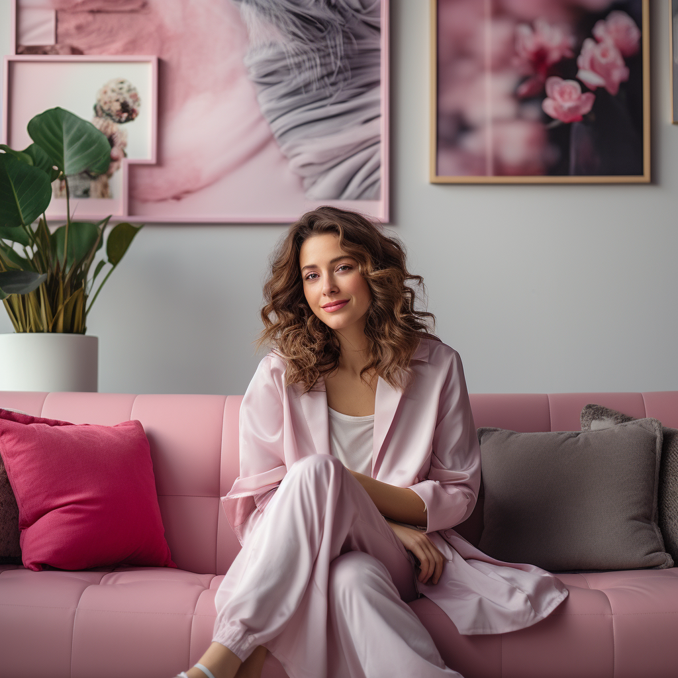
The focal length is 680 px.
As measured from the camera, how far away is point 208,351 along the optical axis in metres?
2.44

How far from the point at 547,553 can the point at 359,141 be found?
1512mm

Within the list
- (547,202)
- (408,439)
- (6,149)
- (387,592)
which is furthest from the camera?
(547,202)

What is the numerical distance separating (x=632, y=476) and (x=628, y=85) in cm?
147

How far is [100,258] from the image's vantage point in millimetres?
2414

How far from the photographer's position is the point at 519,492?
176 cm

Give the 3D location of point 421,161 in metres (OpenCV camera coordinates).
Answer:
(0.30, -0.64, 2.44)

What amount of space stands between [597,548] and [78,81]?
7.46 feet

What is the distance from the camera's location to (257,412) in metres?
1.63

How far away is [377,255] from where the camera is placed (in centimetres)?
169

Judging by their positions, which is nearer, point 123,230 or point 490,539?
point 490,539

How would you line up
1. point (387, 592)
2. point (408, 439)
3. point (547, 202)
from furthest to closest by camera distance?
point (547, 202) → point (408, 439) → point (387, 592)

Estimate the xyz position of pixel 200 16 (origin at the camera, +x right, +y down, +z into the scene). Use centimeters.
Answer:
(-50, -115, 242)

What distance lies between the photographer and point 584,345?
7.98ft

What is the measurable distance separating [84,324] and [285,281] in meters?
0.85

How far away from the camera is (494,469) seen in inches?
71.3

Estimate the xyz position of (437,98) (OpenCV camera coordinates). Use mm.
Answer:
(352, -859, 2416)

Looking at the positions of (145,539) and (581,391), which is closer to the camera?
(145,539)

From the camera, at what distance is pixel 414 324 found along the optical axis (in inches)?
68.3

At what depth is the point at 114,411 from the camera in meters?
1.92

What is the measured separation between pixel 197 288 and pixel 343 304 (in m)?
0.97

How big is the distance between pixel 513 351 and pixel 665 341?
0.55m

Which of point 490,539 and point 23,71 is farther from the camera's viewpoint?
point 23,71
